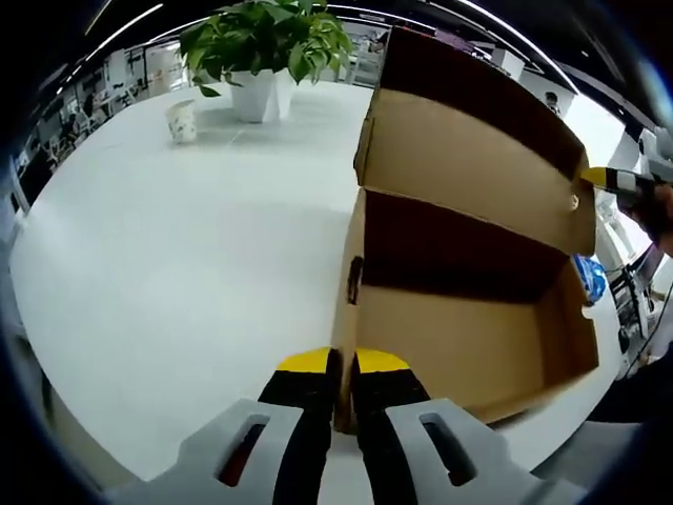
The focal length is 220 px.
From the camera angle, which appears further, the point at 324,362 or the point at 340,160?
the point at 340,160

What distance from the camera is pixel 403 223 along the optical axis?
0.166 metres

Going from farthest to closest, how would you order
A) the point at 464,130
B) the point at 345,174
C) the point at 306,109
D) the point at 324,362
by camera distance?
the point at 306,109 → the point at 345,174 → the point at 464,130 → the point at 324,362

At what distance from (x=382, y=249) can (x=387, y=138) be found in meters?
0.104

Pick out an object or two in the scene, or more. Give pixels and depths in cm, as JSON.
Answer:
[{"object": "counter", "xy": [179, 253], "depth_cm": 19.9}, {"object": "shoe box", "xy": [473, 342], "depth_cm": 17.8}]

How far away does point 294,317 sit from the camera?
186mm

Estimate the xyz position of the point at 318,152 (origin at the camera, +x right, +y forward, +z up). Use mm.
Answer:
(-45, 352, 169)

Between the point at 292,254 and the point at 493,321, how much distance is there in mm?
229

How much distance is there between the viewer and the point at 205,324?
164 mm

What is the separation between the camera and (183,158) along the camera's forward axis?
11.93 inches

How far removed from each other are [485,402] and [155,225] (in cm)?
43.1

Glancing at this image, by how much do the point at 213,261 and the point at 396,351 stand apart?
19.7cm

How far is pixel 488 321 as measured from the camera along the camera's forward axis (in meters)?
0.192

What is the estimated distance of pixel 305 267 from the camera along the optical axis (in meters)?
0.218

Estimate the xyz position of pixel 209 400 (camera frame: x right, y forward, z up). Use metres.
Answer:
(-0.111, 0.126, -0.123)

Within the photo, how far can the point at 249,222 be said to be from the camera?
0.787 ft

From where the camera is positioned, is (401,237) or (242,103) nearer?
(401,237)

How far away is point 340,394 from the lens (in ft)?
0.279
